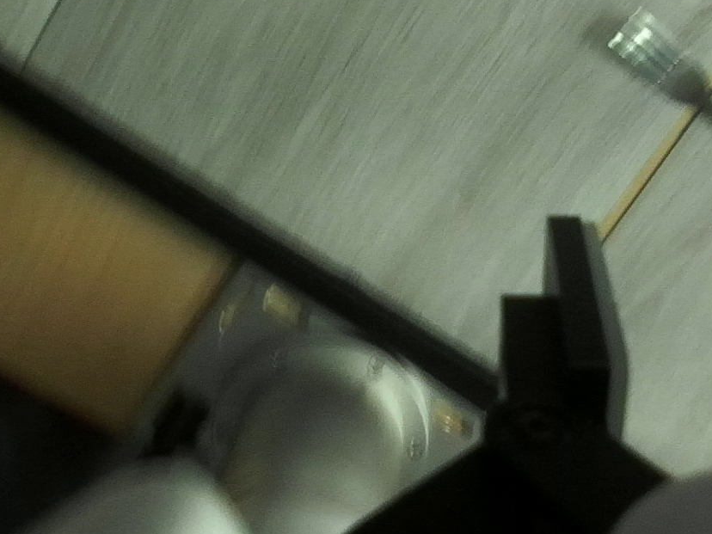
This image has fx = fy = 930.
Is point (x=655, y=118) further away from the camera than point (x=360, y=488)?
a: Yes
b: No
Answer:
a
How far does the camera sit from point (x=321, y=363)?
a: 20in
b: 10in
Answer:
a
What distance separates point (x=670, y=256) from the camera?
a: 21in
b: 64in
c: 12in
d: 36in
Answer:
a
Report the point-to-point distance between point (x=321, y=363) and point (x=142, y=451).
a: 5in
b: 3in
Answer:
a
